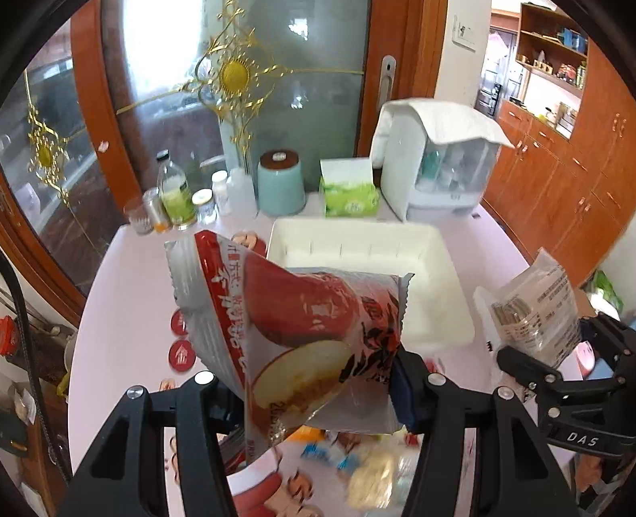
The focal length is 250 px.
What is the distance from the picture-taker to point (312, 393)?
0.246 feet

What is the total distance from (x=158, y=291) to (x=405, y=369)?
482mm

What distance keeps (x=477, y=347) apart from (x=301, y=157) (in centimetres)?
57.8

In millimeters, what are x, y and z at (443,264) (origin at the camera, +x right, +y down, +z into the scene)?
(221, 8, 398)

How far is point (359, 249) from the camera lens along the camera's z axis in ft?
1.57

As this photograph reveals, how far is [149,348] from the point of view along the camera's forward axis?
33.8 cm

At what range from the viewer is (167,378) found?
30.9 cm

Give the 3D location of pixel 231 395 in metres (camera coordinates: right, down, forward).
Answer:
(-0.030, 0.047, 0.073)

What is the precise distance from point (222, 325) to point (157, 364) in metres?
0.39

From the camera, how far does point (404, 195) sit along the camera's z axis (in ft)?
1.63

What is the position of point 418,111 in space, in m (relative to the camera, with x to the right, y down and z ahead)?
(0.178, -0.262, 0.356)

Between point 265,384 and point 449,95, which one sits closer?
point 265,384

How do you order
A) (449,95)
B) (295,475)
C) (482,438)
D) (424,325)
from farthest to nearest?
(449,95) → (424,325) → (295,475) → (482,438)

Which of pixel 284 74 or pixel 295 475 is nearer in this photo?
pixel 295 475

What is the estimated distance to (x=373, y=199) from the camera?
1.774ft

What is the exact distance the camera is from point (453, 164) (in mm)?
455

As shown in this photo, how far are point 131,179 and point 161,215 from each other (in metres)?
0.14

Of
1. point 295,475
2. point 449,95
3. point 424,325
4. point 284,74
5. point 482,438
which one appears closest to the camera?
point 482,438

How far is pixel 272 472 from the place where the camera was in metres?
0.23

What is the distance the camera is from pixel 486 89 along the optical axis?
172.0 centimetres

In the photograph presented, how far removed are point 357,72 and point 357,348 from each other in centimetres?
58.2

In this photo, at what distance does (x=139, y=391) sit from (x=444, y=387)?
0.11 metres

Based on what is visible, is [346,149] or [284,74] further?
[346,149]
